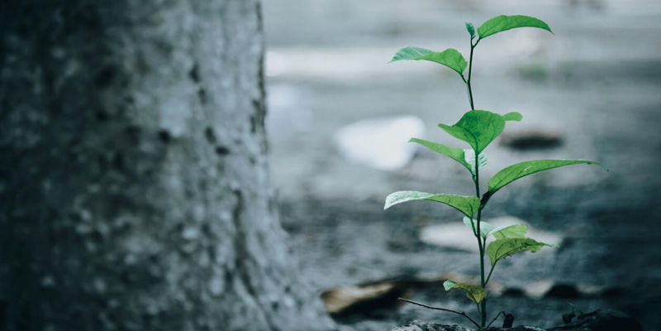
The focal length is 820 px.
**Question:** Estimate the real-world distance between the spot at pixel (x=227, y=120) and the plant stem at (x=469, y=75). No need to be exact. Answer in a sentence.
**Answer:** distance from the spot at pixel (x=227, y=120) to the plant stem at (x=469, y=75) is roughly 0.12 m

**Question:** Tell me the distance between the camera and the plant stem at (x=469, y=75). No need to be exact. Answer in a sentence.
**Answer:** Looking through the camera, the plant stem at (x=469, y=75) is about 0.40 m away.

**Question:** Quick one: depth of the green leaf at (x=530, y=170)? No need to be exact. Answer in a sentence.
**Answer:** In camera coordinates, the green leaf at (x=530, y=170) has a depth of 0.40 m.

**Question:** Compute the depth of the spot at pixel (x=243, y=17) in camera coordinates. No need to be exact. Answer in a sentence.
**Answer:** The range from the camera to the spot at pixel (x=243, y=17) is 0.39 m.

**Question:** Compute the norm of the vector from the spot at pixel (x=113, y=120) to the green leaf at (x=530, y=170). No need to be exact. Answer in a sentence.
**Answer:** distance from the spot at pixel (x=113, y=120) to the green leaf at (x=530, y=170) is roughly 0.20 m

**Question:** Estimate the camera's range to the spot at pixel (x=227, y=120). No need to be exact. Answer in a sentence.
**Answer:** The spot at pixel (x=227, y=120) is at a depth of 0.38 m.

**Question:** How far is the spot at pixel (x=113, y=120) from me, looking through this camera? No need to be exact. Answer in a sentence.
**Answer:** Looking through the camera, the spot at pixel (x=113, y=120) is about 0.36 m away.

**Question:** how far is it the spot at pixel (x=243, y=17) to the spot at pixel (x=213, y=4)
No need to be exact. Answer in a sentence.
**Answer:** The Euclidean distance from the spot at pixel (x=243, y=17) to the spot at pixel (x=213, y=4) measures 0.02 m.

